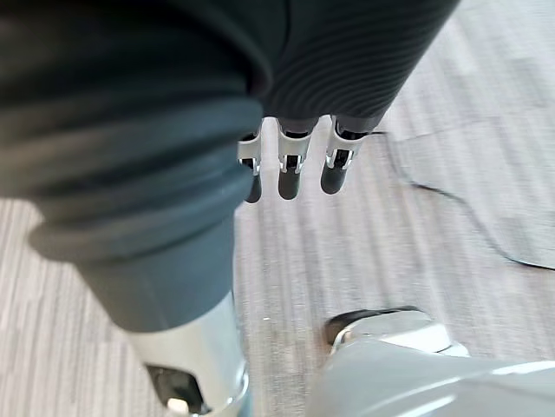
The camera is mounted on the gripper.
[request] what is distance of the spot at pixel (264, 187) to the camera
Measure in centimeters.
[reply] Somewhere near 66.0 centimeters.
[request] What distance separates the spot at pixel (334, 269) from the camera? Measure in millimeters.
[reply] That's 555 millimeters.
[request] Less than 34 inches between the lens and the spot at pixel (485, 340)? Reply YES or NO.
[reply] YES.
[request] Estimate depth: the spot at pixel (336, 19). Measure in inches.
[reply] It's about 2.2 inches away.
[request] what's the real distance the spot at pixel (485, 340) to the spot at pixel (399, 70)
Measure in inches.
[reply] Just about 22.0 inches.
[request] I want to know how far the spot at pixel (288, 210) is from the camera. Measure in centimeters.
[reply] The camera is 62.2 centimeters from the spot at pixel (288, 210).
